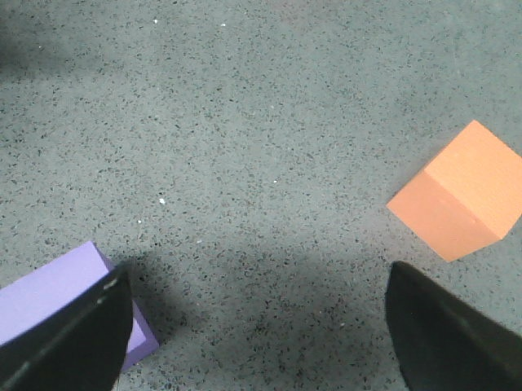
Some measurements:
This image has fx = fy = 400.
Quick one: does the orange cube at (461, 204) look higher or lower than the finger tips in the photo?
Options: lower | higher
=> higher
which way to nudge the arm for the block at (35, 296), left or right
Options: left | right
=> left
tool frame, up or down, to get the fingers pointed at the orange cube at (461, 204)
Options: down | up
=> down
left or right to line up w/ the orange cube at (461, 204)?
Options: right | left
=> right
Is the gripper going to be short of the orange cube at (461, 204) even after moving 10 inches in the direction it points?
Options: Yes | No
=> No
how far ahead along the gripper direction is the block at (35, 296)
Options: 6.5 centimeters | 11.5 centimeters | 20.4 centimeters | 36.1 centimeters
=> 6.5 centimeters
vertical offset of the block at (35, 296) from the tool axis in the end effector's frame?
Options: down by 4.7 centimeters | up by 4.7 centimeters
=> down by 4.7 centimeters
